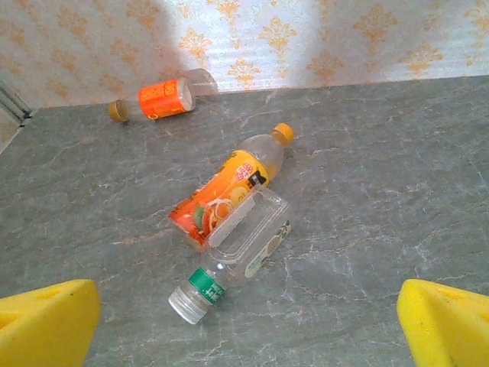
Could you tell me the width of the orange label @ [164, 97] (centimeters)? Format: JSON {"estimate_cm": 7.3}
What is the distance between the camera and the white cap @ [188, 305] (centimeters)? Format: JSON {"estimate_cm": 30.0}
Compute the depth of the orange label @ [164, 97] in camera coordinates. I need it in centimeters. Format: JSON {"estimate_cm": 51.1}
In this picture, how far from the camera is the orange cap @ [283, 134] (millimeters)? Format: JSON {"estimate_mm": 414}
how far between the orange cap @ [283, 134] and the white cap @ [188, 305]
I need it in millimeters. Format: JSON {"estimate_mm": 247}
